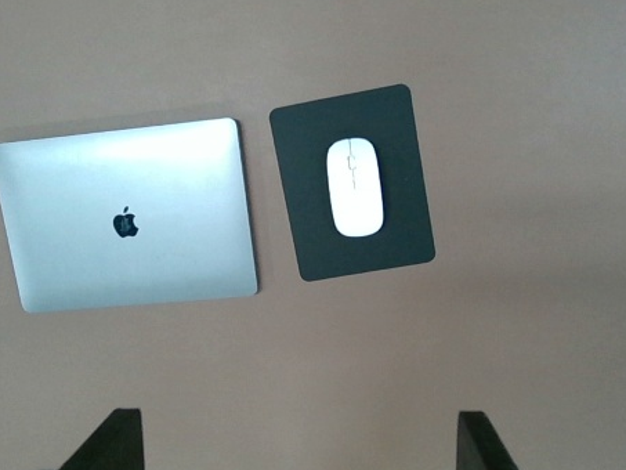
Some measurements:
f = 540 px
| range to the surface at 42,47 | 0.63 m. |
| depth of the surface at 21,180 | 0.66 m. |
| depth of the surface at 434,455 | 0.67 m. |
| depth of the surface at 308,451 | 0.69 m. |
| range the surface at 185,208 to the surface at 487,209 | 0.35 m. |
